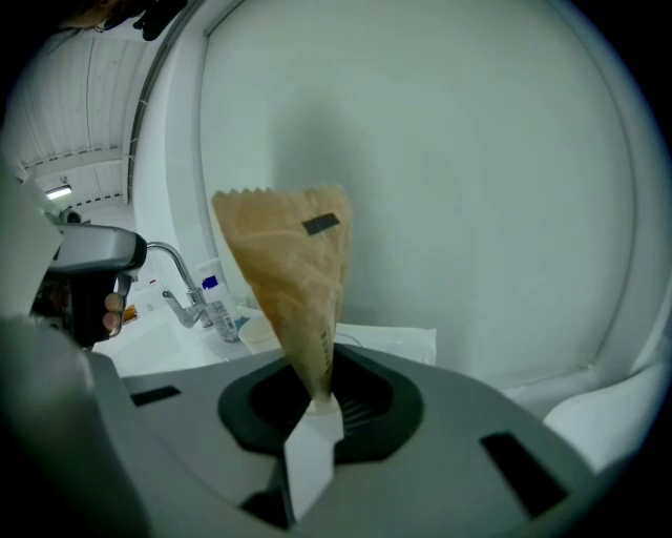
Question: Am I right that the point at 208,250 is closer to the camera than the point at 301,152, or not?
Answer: Nope

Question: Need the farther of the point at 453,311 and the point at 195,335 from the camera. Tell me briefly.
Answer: the point at 195,335

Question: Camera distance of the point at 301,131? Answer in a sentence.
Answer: It's about 0.304 m away.

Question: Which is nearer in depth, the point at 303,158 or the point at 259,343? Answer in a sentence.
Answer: That's the point at 259,343.

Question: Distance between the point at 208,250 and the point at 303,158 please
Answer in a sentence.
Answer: It's about 0.578 m.

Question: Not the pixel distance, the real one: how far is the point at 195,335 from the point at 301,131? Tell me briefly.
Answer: About 0.597 m, straight-line.

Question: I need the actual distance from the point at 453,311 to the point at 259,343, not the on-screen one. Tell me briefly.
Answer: Roughly 0.378 m in a straight line.

